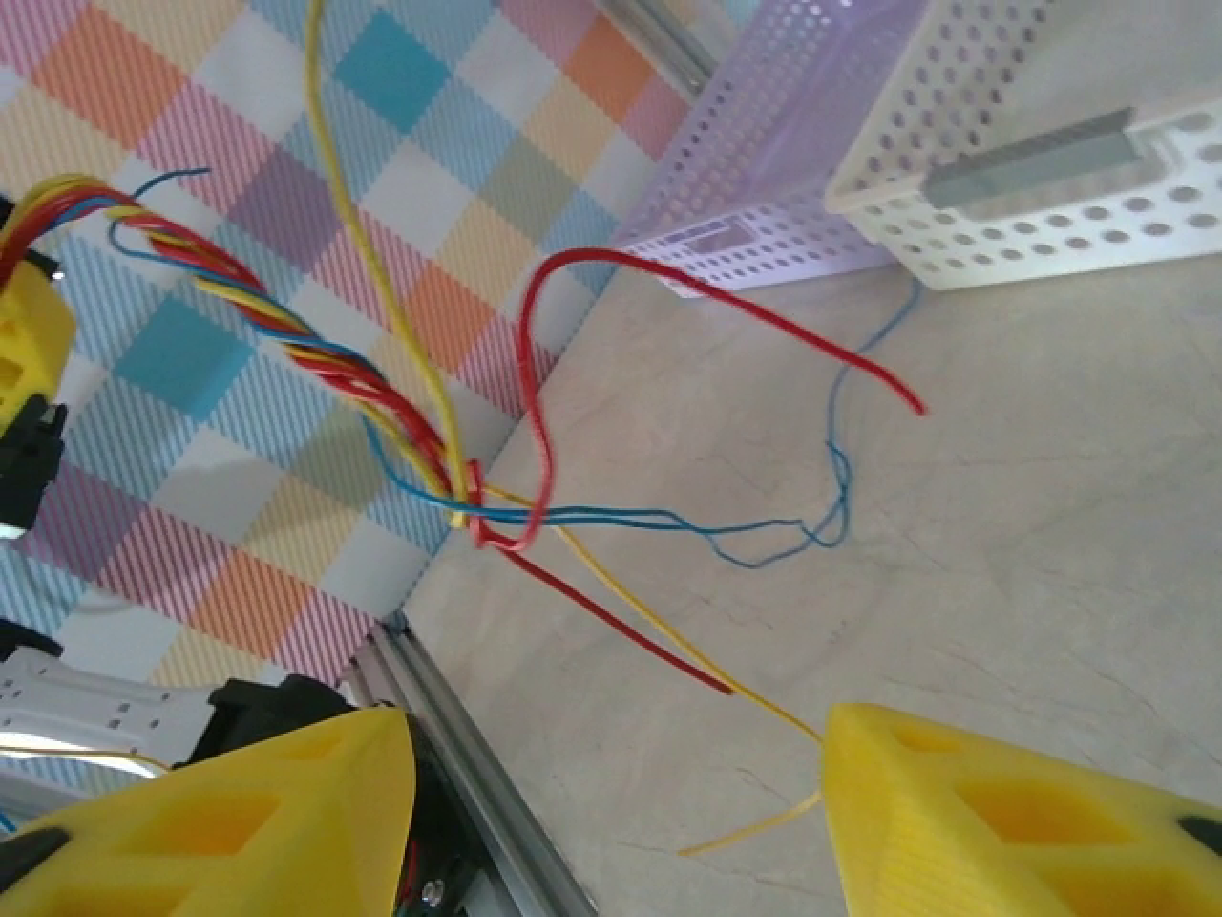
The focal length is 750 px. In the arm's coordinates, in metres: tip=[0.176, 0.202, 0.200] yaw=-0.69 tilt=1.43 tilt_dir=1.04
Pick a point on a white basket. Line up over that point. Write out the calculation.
White basket: at (1058, 161)
Where the gripper would land: below the image
Error right in the image ≈ 0.112 m
Error up in the image ≈ 0.219 m
Image right, in the arm's axes = (cos(yaw), sin(yaw)) = (cos(-0.69), sin(-0.69)) = (0.771, -0.637)
Image up, in the arm's axes = (-sin(yaw), cos(yaw)) = (0.637, 0.771)
Move = error right × image right + error up × image up = 0.112 × (0.771, -0.637) + 0.219 × (0.637, 0.771) = (0.226, 0.098) m
Target = tip + move = (0.176, 0.202) + (0.226, 0.098) = (0.402, 0.300) m
Length of the move = √(0.226² + 0.098²) = 0.246 m
Lined up to begin with (within 0.02 m)? 0.246 ≥ 0.02, so no
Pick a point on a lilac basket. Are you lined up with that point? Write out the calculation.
Lilac basket: at (732, 211)
Where the gripper would land: below the image
Error right in the image ≈ -0.005 m
Error up in the image ≈ 0.398 m
Image right, in the arm's axes = (cos(yaw), sin(yaw)) = (cos(-0.69), sin(-0.69)) = (0.771, -0.637)
Image up, in the arm's axes = (-sin(yaw), cos(yaw)) = (0.637, 0.771)
Move = error right × image right + error up × image up = -0.005 × (0.771, -0.637) + 0.398 × (0.637, 0.771) = (0.250, 0.310) m
Target = tip + move = (0.176, 0.202) + (0.250, 0.310) = (0.426, 0.512) m
Length of the move = √(0.250² + 0.310²) = 0.398 m
Lined up (within 0.02 m)? 0.398 ≥ 0.02, so no
